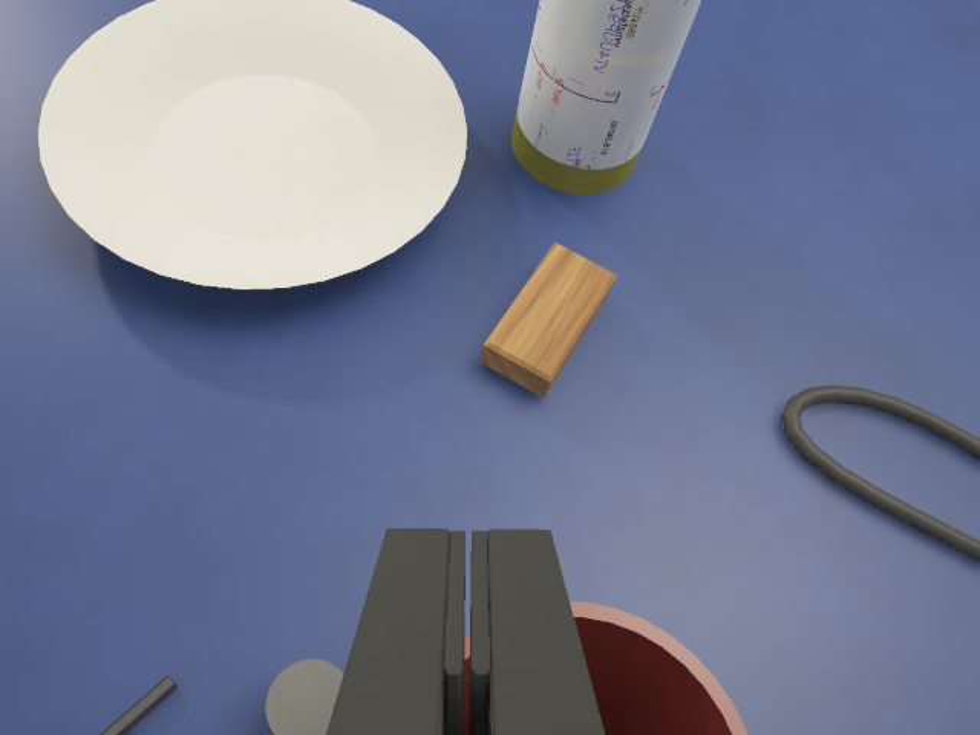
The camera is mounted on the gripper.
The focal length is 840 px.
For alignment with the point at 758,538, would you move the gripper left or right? I'm going with right.
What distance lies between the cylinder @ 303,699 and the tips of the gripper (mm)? That's about 131 millimetres.
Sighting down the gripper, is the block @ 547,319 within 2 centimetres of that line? no
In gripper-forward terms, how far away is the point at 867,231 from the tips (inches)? 10.1 inches along the approach axis.
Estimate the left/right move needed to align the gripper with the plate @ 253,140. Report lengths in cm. Best guess: 8.5 centimetres to the left.
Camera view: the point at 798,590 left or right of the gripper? Right!
